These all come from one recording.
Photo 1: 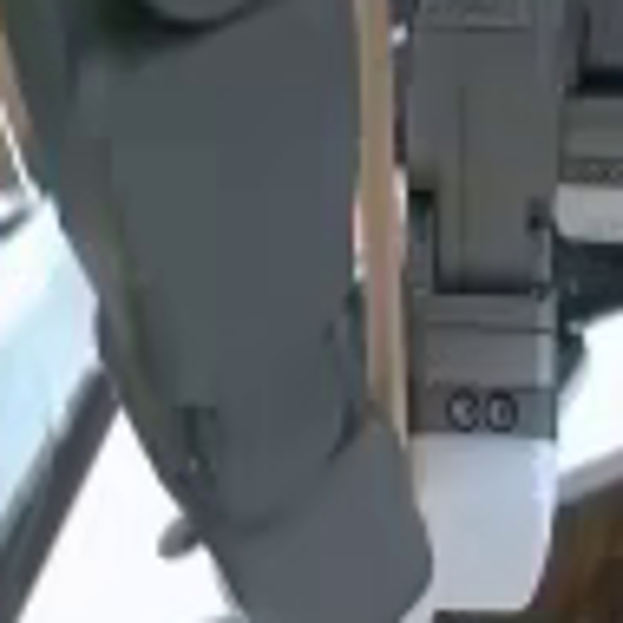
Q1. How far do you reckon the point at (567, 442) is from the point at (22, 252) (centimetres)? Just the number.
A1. 74.5

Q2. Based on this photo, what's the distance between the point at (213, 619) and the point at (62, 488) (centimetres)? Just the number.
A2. 46.1

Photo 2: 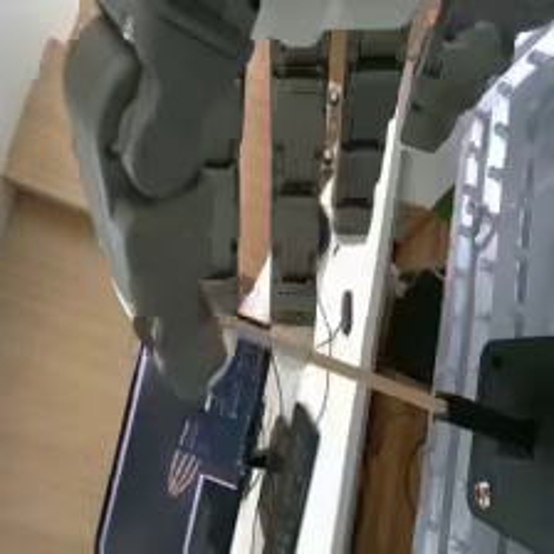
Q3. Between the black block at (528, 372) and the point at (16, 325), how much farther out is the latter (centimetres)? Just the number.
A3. 220.2

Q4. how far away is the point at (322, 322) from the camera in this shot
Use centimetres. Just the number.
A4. 77.7

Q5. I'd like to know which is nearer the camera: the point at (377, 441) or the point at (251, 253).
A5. point at (377, 441)

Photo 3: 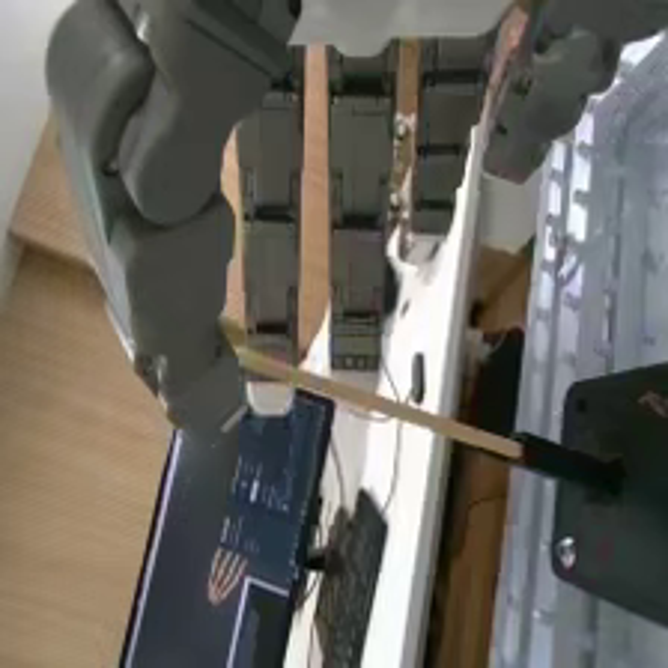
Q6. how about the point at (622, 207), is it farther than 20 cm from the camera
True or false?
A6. true

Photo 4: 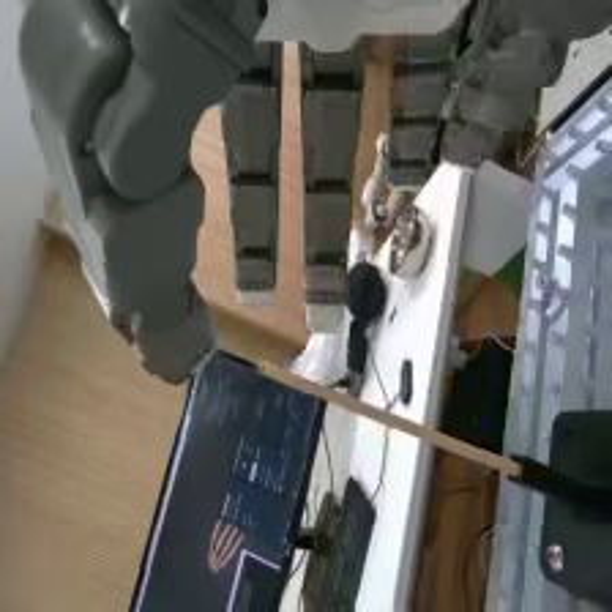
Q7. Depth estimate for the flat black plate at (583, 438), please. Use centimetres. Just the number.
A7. 20.4

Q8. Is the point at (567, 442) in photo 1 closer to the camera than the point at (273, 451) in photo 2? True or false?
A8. true

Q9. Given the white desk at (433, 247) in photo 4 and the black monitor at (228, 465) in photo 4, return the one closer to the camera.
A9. white desk

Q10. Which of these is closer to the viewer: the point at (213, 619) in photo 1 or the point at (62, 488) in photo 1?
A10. point at (213, 619) in photo 1

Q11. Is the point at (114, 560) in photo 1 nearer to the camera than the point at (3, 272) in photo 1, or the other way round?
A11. point at (114, 560) in photo 1

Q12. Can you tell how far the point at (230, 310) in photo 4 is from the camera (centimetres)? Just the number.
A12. 247.9

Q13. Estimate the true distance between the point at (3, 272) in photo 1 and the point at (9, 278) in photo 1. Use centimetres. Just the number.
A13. 1.1

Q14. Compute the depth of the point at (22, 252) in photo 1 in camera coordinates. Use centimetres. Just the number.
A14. 114.8

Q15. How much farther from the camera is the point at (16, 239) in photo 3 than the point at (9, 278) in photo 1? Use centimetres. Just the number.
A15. 134.0

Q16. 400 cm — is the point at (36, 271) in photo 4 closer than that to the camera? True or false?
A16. true

